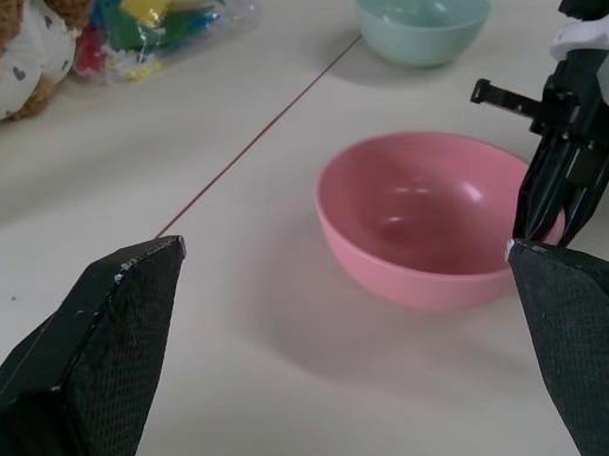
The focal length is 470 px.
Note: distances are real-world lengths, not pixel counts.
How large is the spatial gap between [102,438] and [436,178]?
0.265m

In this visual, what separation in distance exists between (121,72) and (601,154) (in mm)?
393

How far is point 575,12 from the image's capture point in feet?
0.740

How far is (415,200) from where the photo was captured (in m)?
0.298

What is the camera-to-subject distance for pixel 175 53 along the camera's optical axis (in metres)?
0.465

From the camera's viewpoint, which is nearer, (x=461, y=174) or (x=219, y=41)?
(x=461, y=174)

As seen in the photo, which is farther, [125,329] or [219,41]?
[219,41]

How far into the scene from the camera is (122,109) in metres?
0.405

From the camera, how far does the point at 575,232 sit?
227mm

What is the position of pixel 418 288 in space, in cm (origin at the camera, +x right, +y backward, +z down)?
(5.3, -21.9, 2.8)

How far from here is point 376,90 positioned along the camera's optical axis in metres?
0.422

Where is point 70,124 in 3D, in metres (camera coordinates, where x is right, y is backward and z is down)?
(-0.200, -0.392, -0.089)

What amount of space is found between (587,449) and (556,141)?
0.588ft

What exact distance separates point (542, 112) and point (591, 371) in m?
0.181

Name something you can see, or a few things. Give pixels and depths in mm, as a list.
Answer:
- pink bowl (419, 209): 296 mm

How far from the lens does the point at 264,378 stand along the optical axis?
0.773 feet

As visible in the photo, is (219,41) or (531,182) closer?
(531,182)

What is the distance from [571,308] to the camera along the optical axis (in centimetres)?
8.0
